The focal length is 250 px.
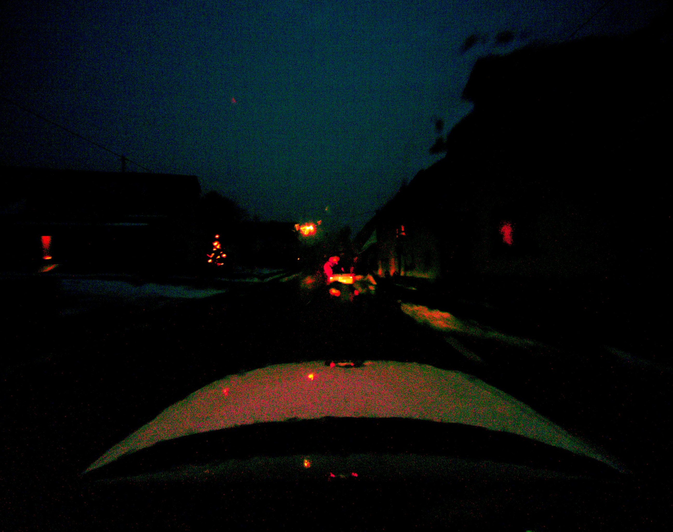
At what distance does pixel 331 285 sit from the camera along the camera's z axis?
15672 mm

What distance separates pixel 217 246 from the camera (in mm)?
25434

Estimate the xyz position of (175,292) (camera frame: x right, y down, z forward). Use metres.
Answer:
(-8.28, 1.40, 12.55)

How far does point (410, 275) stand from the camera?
18662 mm

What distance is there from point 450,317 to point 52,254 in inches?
1107

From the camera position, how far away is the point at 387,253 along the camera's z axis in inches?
997

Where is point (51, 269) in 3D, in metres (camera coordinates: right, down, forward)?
(-21.36, 0.36, 18.54)

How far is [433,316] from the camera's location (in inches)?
253

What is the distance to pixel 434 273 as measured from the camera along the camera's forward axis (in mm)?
14570

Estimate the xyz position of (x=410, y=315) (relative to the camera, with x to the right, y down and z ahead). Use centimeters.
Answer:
(199, 145, 727)

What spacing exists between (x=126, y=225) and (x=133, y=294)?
1062 centimetres

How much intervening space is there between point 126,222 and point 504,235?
2619 centimetres

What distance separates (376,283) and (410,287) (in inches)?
164

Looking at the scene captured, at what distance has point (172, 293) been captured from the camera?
1234cm

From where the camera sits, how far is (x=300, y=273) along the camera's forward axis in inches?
1340

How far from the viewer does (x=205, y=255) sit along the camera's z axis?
29692mm
